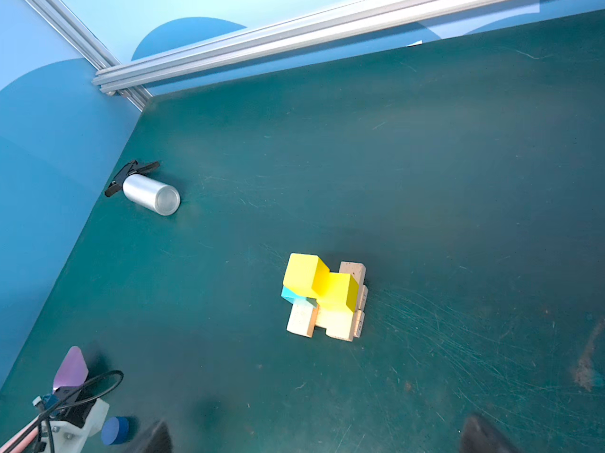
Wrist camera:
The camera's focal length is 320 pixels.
[INFO] the purple scoop distance to camera (centimeters): 46.4
[INFO] camera range to the yellow cube located at (305, 272) (centimeters): 28.9
[INFO] required jaw opening for the yellow cube located at (305, 272) (centimeters): 3.9
